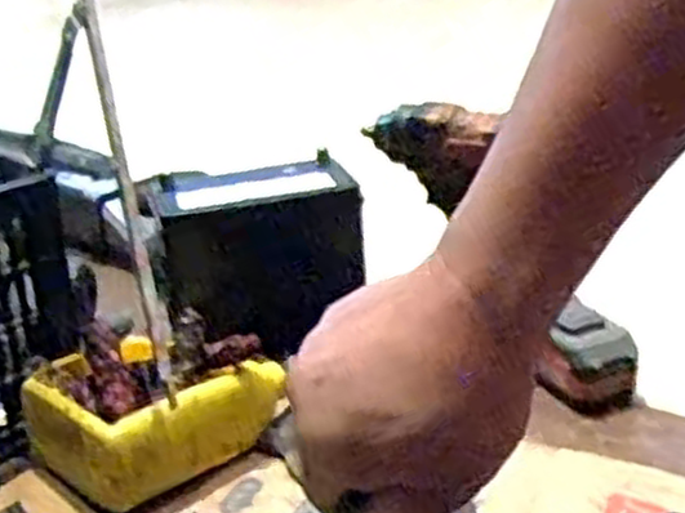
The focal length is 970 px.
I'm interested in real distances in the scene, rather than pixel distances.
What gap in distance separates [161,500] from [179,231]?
0.316 metres

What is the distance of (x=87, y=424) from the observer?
34.32 inches

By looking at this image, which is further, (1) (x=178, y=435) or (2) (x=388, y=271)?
(2) (x=388, y=271)

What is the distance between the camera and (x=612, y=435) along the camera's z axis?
0.991 metres

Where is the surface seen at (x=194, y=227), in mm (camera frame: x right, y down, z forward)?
(-167, -33, 1089)

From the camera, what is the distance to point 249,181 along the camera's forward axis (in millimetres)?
1148

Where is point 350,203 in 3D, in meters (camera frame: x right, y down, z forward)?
(0.009, -0.062, 1.136)

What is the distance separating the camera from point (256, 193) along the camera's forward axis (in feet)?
3.675

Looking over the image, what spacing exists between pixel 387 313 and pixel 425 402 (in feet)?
0.128

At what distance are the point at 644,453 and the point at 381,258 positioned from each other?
0.357 m

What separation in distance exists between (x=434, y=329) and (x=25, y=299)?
78.6cm

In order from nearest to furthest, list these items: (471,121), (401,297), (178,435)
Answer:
(401,297)
(178,435)
(471,121)

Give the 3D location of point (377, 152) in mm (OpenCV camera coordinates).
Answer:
(40, -119, 1124)

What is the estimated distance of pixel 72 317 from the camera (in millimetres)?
1072

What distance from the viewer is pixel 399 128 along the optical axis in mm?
1093

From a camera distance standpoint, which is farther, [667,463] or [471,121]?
[471,121]

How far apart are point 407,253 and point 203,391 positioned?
333 mm

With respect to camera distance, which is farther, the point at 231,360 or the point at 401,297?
the point at 231,360

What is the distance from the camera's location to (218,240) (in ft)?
3.620

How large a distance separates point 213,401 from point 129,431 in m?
0.085

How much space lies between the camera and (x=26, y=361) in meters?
1.025

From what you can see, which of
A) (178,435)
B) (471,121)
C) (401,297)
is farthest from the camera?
(471,121)

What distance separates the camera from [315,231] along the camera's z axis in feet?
3.716
